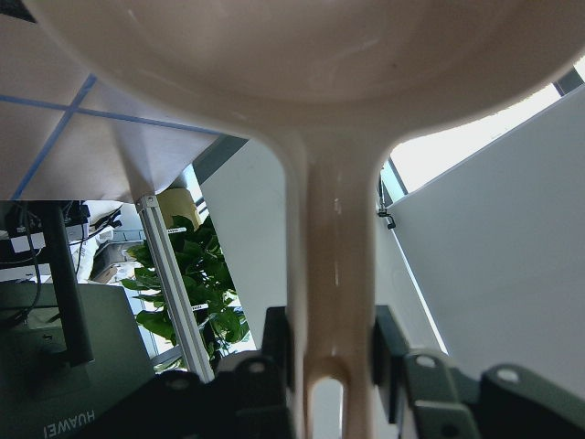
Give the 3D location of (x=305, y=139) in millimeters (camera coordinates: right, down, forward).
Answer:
(2, -29, 160)

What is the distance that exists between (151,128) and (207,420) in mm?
587

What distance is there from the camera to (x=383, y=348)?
0.128 meters

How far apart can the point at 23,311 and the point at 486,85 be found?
82.6 cm

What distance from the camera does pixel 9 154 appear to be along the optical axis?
1.814 feet

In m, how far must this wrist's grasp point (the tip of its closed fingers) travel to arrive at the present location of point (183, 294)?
0.665

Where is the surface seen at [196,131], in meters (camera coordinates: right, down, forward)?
(-0.163, -0.138, 0.678)

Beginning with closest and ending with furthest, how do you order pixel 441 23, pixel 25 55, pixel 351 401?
1. pixel 351 401
2. pixel 441 23
3. pixel 25 55

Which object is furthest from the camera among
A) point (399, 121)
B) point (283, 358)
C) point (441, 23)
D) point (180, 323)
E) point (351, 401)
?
point (180, 323)

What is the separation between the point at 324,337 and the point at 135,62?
0.420 feet

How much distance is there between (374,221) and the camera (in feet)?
0.499

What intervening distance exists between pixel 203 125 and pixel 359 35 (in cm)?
8.8

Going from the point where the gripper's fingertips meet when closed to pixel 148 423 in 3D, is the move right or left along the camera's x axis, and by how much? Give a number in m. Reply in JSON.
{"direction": "left", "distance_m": 0.043}

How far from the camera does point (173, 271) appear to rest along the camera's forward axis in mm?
780

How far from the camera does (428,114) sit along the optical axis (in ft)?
0.547

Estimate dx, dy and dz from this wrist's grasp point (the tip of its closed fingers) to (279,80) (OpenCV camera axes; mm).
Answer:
(-21, -103, 39)

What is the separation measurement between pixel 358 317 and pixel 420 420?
6.6 centimetres

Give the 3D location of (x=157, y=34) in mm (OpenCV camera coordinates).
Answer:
(-62, -80, 185)

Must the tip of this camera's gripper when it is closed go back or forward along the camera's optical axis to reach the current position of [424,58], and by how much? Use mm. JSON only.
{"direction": "forward", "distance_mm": 42}

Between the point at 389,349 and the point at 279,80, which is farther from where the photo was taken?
the point at 279,80

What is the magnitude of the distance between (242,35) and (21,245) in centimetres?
83.0

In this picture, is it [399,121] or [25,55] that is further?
[25,55]

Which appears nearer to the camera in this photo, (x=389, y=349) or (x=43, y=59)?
(x=389, y=349)

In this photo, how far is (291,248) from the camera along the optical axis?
153mm

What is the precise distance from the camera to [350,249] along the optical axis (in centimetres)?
15.0

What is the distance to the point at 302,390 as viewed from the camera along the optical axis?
0.146 m

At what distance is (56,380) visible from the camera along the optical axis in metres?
0.727
